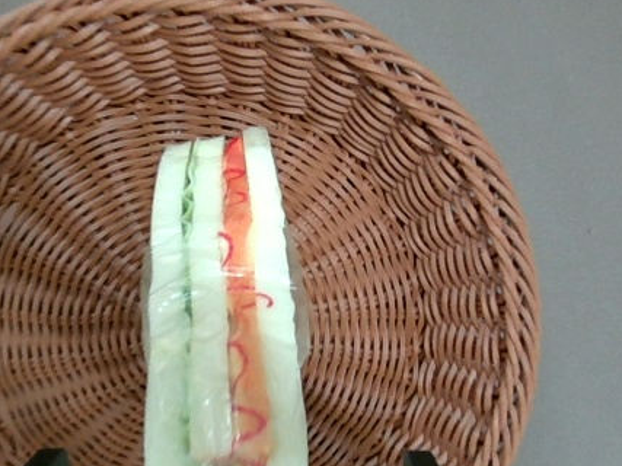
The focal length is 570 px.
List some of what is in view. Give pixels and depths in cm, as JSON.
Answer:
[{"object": "basket", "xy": [424, 286], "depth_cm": 27.5}, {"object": "sandwich", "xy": [225, 329], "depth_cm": 18.1}]

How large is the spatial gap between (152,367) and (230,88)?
13.5 cm

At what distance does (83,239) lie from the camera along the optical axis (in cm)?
26.3

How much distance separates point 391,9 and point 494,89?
6.5cm

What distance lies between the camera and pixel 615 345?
1.000 ft

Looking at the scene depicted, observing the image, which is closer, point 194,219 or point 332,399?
point 194,219

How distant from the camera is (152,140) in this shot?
0.263m

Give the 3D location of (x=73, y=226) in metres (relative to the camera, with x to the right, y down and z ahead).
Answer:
(-0.112, -0.003, 0.262)

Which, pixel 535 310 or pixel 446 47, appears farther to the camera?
pixel 446 47

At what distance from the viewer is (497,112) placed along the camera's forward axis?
29.3 cm

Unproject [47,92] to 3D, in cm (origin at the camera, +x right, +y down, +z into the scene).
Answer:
(-11.1, -5.9, 23.8)

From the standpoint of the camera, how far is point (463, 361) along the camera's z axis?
25.8 centimetres

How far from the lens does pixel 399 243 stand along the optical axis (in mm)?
278

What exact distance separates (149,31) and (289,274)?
114mm

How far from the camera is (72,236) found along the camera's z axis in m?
0.262

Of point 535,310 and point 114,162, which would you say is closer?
point 535,310

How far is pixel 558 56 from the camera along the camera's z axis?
295mm

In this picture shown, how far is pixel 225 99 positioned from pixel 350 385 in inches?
5.86
